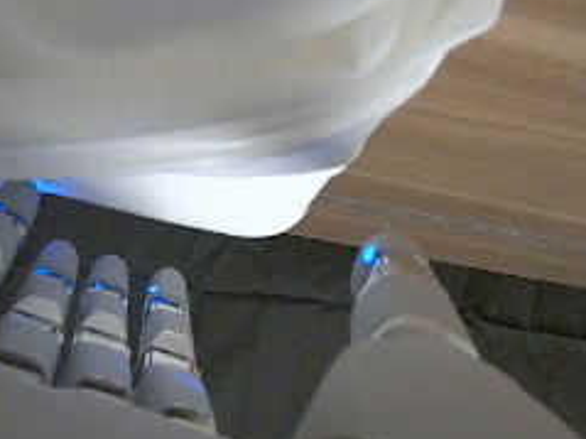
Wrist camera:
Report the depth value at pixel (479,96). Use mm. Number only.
199
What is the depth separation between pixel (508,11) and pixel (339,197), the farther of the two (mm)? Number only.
253
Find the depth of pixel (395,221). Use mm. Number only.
473
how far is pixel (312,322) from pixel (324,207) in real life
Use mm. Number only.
358
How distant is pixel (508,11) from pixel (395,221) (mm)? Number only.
333
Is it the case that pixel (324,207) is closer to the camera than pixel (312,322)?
Yes.
